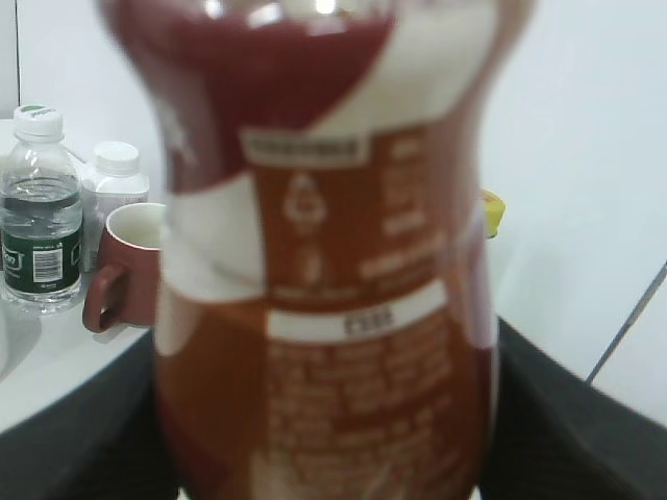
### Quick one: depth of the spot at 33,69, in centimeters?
approx. 72.5 cm

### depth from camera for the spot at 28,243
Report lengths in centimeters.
approx. 48.6 cm

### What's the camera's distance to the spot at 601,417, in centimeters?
approx. 7.3 cm

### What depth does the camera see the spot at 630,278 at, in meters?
approx. 0.484 m

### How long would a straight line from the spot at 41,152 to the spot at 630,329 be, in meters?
approx. 0.575 m

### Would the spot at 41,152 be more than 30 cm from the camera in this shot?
yes

